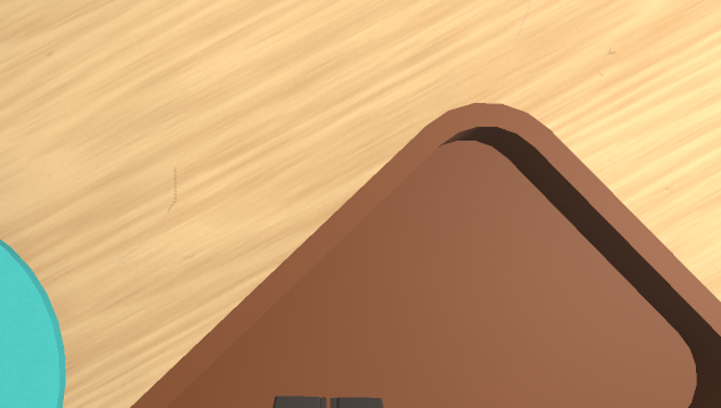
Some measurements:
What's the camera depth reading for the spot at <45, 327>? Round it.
0.17 metres

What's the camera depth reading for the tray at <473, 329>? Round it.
0.18 metres

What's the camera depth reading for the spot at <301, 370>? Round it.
0.17 metres

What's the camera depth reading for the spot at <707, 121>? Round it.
0.18 metres

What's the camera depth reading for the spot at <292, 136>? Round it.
0.18 metres

